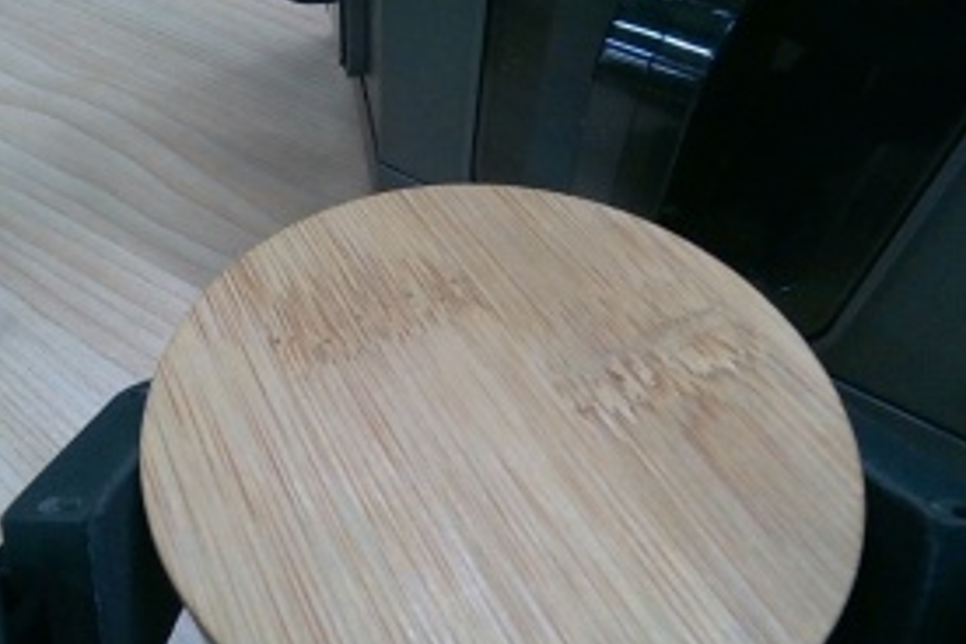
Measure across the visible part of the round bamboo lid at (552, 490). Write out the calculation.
Physical size ≈ 5.4 cm
Endpoints: (145, 490), (862, 490)
Size in pixels = 862 − 145 = 717 px
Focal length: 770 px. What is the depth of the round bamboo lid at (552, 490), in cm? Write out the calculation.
Distance from the camera = focal length × physical size / size in pixels = 770 × 5.4 / 717 = 5.8 cm
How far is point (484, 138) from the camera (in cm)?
14.9
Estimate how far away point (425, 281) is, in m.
0.072
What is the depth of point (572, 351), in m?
0.066
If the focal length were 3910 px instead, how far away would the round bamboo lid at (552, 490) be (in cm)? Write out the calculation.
Distance from the camera = focal length × physical size / size in pixels = 3910 × 5.4 / 717 = 29.4 cm
